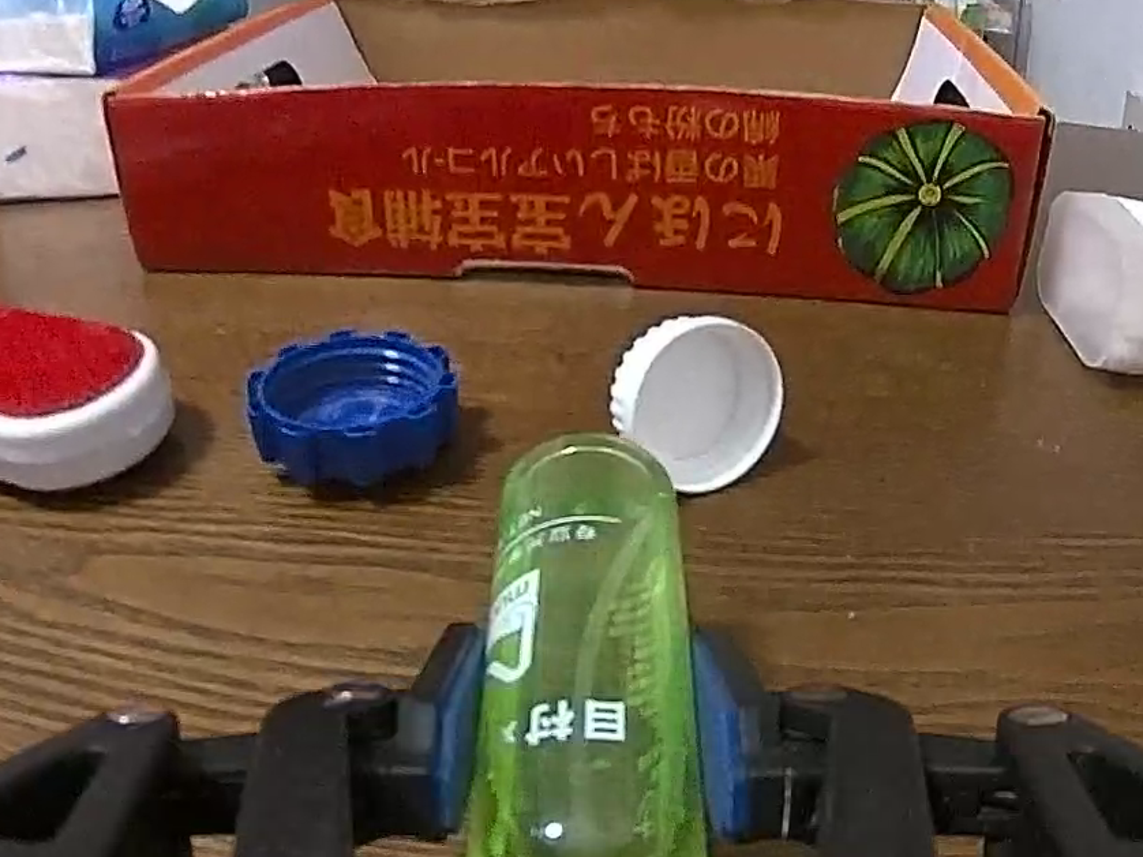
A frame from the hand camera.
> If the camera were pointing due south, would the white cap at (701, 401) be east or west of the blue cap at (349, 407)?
West.
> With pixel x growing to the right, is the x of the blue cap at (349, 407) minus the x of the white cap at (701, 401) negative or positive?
Negative.
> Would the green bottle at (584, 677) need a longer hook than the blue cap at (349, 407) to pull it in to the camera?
No.
